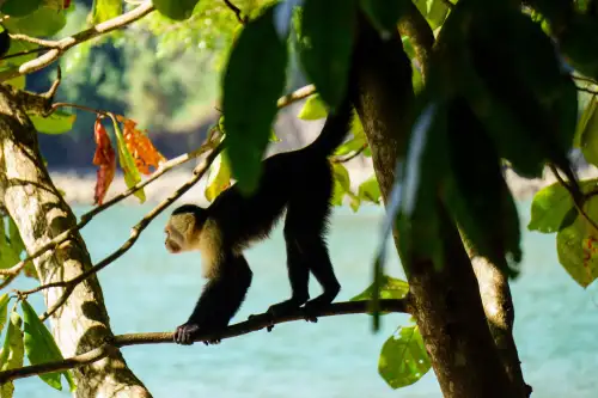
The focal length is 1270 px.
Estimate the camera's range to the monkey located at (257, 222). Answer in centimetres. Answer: 213.8
